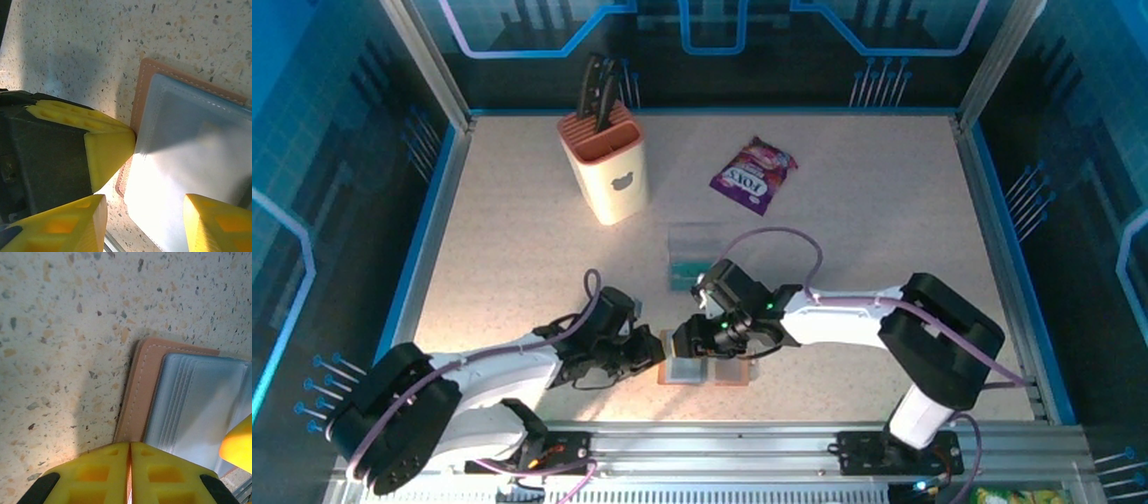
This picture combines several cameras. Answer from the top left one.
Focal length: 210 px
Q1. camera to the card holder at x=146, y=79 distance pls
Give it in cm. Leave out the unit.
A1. 11.9

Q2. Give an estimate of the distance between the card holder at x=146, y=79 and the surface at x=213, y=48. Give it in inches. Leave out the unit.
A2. 1.6

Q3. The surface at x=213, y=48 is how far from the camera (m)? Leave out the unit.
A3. 0.088

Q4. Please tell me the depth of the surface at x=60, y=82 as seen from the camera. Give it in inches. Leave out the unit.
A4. 7.6

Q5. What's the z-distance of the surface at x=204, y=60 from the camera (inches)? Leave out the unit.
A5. 3.6

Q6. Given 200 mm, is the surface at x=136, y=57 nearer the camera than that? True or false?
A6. true

